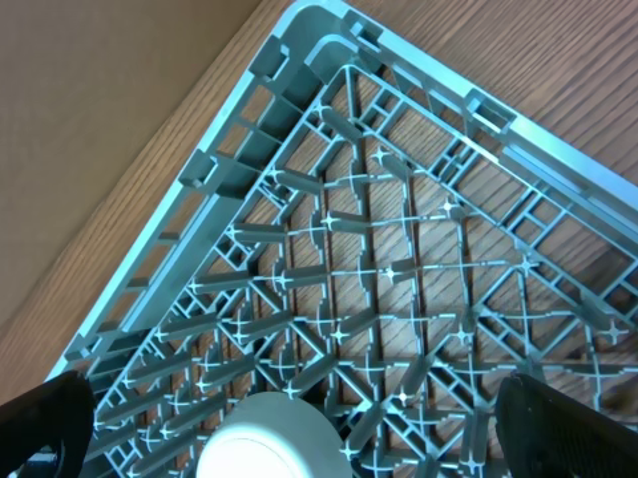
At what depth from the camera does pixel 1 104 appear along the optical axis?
32.0 cm

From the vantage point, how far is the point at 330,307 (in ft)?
1.234

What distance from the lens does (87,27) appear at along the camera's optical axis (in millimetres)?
319

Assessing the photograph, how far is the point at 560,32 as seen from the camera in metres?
0.319

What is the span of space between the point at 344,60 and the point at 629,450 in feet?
1.128

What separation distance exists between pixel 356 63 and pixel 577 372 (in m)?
0.284

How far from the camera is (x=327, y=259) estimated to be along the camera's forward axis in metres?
0.379

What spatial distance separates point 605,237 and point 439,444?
191 millimetres

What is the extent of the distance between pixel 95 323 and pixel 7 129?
0.177m

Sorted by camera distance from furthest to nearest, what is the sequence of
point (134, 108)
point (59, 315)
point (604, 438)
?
point (59, 315) > point (134, 108) > point (604, 438)

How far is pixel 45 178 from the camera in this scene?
40.4 centimetres

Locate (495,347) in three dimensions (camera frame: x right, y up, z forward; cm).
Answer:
(12.9, -8.0, 32.6)

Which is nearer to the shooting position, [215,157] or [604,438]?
[604,438]

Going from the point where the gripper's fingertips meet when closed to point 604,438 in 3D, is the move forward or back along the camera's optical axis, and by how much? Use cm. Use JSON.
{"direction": "back", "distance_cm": 2.8}

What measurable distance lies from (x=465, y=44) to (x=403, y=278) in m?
0.190

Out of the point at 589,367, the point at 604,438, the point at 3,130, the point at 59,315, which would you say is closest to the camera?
the point at 604,438

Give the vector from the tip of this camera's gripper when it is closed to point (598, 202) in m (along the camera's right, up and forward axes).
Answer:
(0.167, 0.056, 0.162)

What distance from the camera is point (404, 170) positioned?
1.124 feet

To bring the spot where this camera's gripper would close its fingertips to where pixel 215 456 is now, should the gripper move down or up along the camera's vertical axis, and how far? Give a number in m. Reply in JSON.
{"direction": "down", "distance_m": 0.121}

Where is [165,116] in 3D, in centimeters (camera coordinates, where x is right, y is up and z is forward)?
(-16.2, 12.9, 44.3)

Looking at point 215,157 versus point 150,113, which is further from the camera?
point 150,113

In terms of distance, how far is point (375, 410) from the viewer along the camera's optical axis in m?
0.339

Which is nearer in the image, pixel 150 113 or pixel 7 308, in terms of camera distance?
pixel 150 113

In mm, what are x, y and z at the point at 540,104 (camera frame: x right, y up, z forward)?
(162, 99, 323)

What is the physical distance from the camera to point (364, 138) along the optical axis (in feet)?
1.208

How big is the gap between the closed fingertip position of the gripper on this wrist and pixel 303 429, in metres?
0.234

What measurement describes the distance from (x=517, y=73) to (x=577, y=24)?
1.91 inches
